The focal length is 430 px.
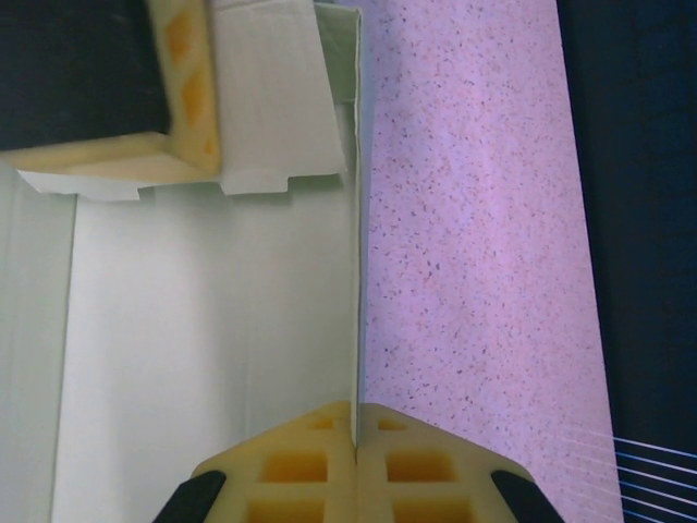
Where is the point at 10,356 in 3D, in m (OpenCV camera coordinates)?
(-0.100, 0.027, 0.124)

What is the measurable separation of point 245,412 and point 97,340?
0.055 metres

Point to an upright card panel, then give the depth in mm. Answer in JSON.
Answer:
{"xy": [207, 327], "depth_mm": 150}

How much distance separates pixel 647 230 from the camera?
0.420 meters

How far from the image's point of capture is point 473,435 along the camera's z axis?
288 mm

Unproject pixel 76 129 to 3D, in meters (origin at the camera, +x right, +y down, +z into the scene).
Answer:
(-0.044, -0.022, 0.067)

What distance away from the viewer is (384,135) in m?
0.242

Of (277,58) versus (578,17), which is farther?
(578,17)

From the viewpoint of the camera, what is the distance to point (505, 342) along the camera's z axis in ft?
1.053

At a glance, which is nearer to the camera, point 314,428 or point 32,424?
point 314,428

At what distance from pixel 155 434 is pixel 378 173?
0.165 m

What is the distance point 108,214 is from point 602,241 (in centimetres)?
46.7

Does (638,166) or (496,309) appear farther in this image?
(638,166)

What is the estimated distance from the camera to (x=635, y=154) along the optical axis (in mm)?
413

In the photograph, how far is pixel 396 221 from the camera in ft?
0.805

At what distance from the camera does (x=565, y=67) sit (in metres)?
0.440

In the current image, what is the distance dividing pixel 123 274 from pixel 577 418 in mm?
418

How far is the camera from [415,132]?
10.23 inches
